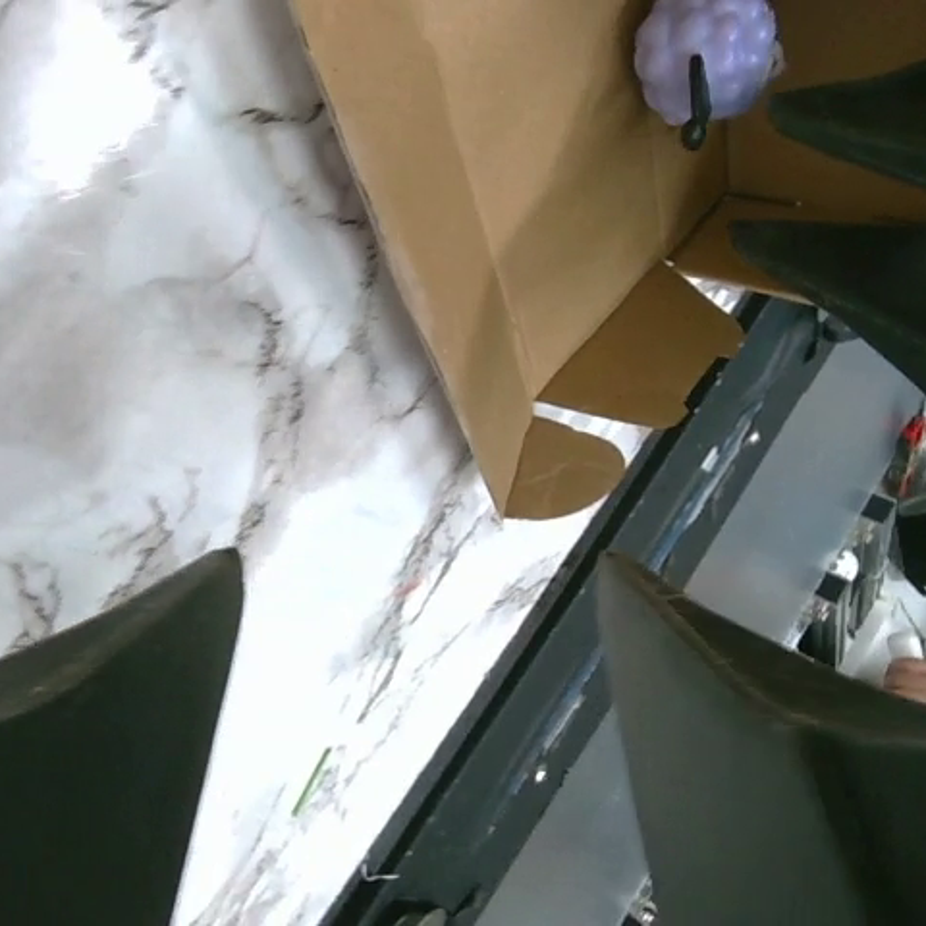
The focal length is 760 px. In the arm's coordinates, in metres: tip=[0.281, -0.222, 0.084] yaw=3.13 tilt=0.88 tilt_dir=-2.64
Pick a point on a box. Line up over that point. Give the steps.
Box: at (544, 213)
Going straight down, the gripper lands at: (229, 460)
Gap right in the image ≈ 0.118 m
Gap up in the image ≈ 0.046 m
Image right, in the arm's axes = (cos(yaw), sin(yaw)) = (cos(3.13), sin(3.13)) = (-1.000, 0.012)
Image up, in the arm's axes = (-sin(yaw), cos(yaw)) = (-0.012, -1.000)
Move = gap right * image right + gap up * image up = 0.118 * (-1.000, 0.012) + 0.046 * (-0.012, -1.000) = (-0.119, -0.045) m
Goal = tip + move = (0.281, -0.222) + (-0.119, -0.045) = (0.162, -0.267) m
Distance to move = sqrt((-0.119)^2 + (-0.045)^2) = 0.127 m
Lined up to begin with (within 0.02 m)? 0.127 >= 0.02, so no
